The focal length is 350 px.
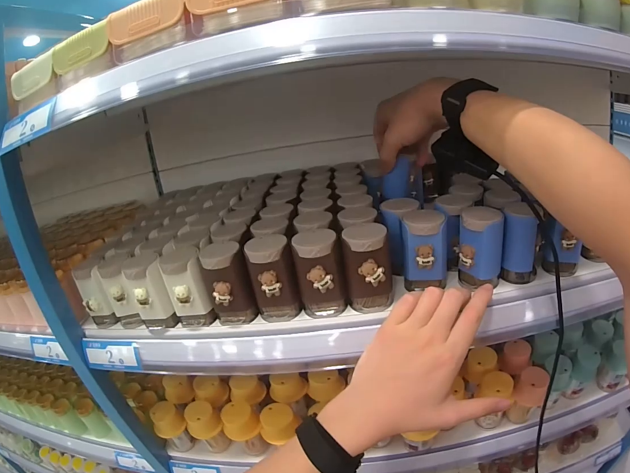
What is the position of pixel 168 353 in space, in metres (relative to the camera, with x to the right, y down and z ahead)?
(-0.167, 0.130, 0.355)

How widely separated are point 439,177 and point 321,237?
14.14 inches

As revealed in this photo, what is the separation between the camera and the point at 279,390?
51.9 centimetres

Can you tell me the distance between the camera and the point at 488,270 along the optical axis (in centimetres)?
33.0

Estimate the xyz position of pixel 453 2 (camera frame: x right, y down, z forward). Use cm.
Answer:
(10.4, -18.5, 21.5)

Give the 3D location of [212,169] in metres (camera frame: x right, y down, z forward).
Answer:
(-0.198, -0.128, 0.649)

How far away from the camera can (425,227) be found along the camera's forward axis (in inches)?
12.86

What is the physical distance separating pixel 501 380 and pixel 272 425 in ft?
1.09

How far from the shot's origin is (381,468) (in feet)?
1.97

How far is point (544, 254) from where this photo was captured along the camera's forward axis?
0.35 meters

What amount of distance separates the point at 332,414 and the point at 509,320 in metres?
0.21

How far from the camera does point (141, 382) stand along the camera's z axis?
1.868ft

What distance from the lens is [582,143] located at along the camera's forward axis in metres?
0.18

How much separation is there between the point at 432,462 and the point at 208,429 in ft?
1.48

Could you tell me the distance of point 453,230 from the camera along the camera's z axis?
358 mm

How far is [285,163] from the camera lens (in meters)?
0.64

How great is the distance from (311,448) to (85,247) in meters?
0.43
